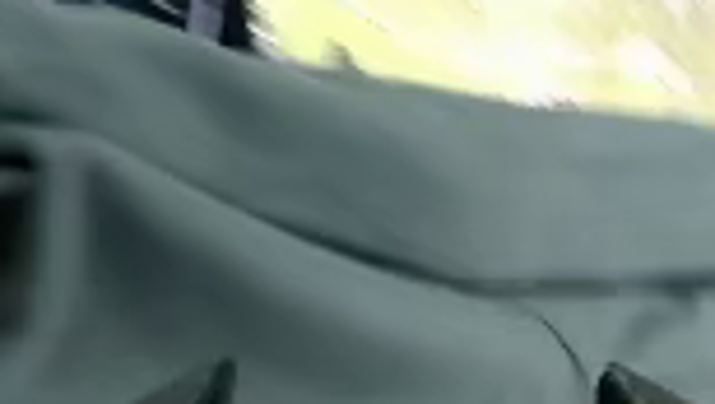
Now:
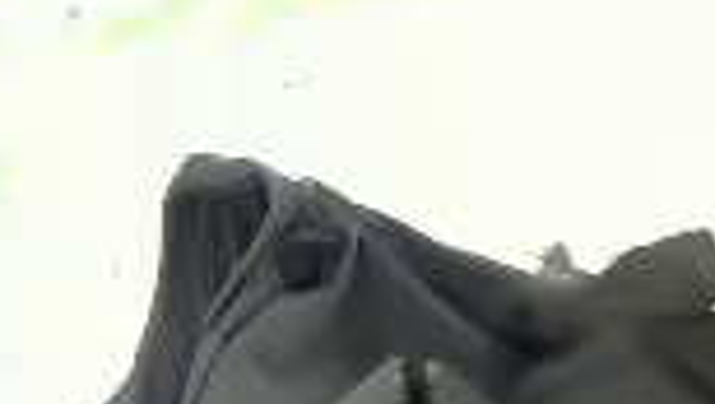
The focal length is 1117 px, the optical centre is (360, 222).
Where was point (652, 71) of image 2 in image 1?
out of view
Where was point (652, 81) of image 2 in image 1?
out of view
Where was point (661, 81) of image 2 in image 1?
out of view
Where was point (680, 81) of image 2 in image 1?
out of view
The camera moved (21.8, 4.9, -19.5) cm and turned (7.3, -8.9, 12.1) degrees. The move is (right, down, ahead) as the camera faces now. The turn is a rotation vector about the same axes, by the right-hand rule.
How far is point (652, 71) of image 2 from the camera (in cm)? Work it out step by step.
In image 1: out of view, so can't triangulate
Estimated depth ≈ 76.3 cm
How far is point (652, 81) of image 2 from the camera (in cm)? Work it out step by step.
In image 1: out of view, so can't triangulate
Estimated depth ≈ 76.2 cm
